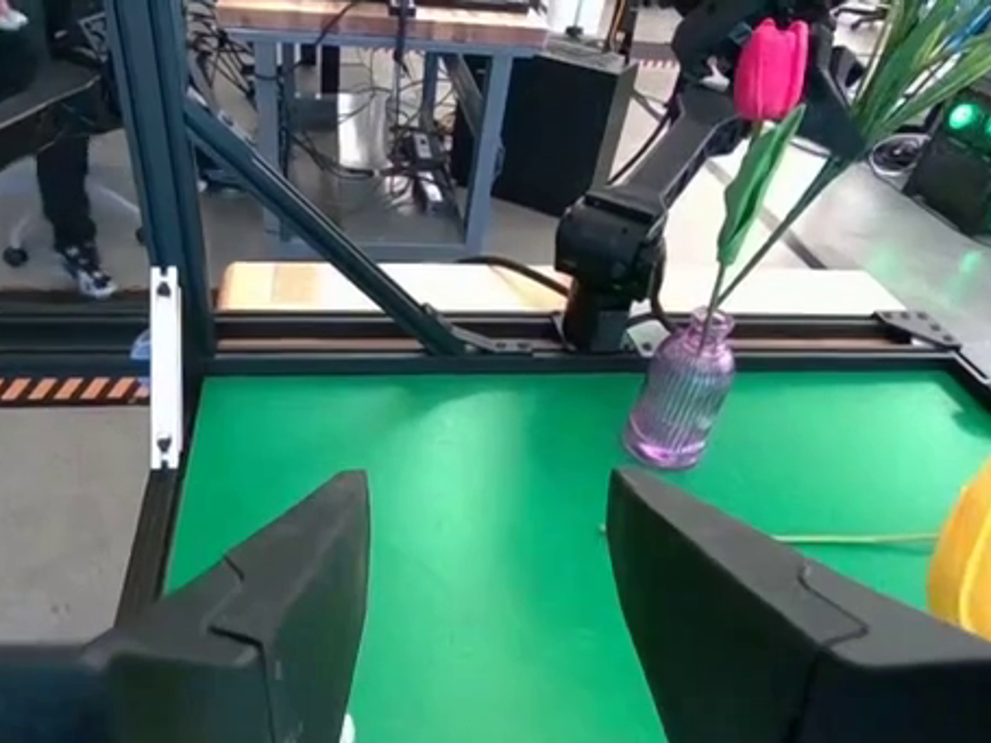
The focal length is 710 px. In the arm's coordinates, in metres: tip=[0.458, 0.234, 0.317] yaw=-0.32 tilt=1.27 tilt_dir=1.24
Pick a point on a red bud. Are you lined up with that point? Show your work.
Red bud: at (769, 64)
Where the gripper would land if it went straight down: below the image
Offset right in the image ≈ 0.191 m
Offset up in the image ≈ 0.356 m
Image right, in the arm's axes = (cos(yaw), sin(yaw)) = (cos(-0.32), sin(-0.32)) = (0.949, -0.315)
Image up, in the arm's axes = (-sin(yaw), cos(yaw)) = (0.315, 0.949)
Move = offset right · image right + offset up · image up = 0.191 · (0.949, -0.315) + 0.356 · (0.315, 0.949) = (0.293, 0.278) m
Target = tip + move = (0.458, 0.234) + (0.293, 0.278) = (0.751, 0.512) m
Length of the move = √(0.293² + 0.278²) = 0.404 m
Lined up (within 0.02 m)? 0.404 ≥ 0.02, so no
